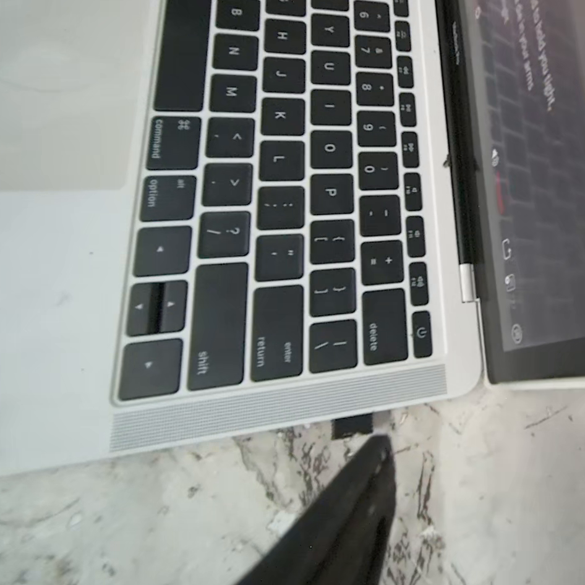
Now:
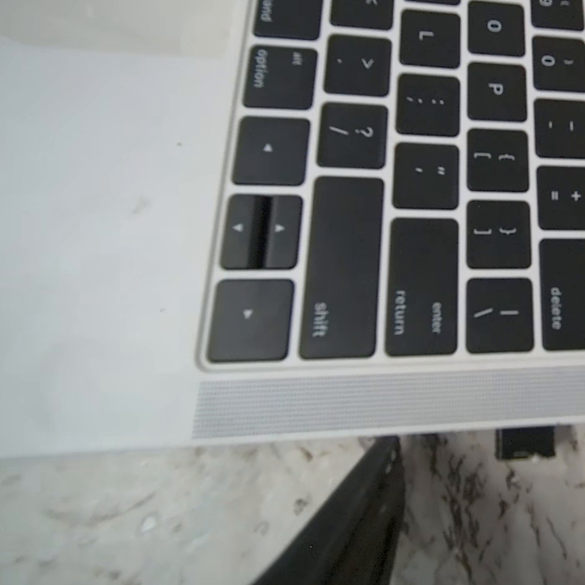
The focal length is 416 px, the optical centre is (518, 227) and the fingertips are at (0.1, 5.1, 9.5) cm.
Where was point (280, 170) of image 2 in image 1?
[170, 264]
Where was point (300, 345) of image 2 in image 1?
[188, 382]
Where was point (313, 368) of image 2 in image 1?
[198, 396]
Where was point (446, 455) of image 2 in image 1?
[300, 444]
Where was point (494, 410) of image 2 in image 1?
[329, 408]
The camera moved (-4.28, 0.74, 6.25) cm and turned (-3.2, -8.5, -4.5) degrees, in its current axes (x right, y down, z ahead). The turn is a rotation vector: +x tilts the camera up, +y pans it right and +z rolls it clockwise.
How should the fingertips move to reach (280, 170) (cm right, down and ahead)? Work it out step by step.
Same point in image 1: (170, 264)
Lens distortion: small, but non-square pixels can throw off triangulation
Depth by eye ~ 10.0 cm
Right of the camera = (x - centre x) * depth / focal length = (280 - 518) * 10.0 / 416 = -5.7 cm
Down from the camera = (y - centre y) * depth / focal length = (170 - 227) * 10.0 / 416 = -1.4 cm
From the fingertips = (right, down, depth) - fingertips = (-5.7, -1.4, 10.0) - (0.1, 5.1, 9.5) = (-5.8, -6.5, 0.5) cm
Between the fingers? no
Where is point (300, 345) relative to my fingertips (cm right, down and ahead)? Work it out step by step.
Same point in image 1: (188, 382)
Lens distortion: small
With the camera's turn undone = (188, 382) rotated by (3.2, 8.5, 4.5) degrees = (274, 322)
Parallax in x = 274 - 300 = -26 px
Pixels from centre = 274 - 518 = -244 px
Depth = (focal length * move right - pixels from centre * move ahead) / parallax = (416 * (-4.28) - (-244) * 6.25) / (-26) = (-1780.48 - (-1525)) / (-26) = -255.48 / (-26) = 9.8 cm
Right of the camera = (x - centre x) * depth / focal length = (300 - 518) * 9.8 / 416 = -5.1 cm
Down from the camera = (y - centre y) * depth / focal length = (345 - 227) * 9.8 / 416 = 2.8 cm
From the fingertips = (right, down, depth) - fingertips = (-5.1, 2.8, 9.8) - (0.1, 5.1, 9.5) = (-5.2, -2.3, 0.3) cm
Between the fingers? no
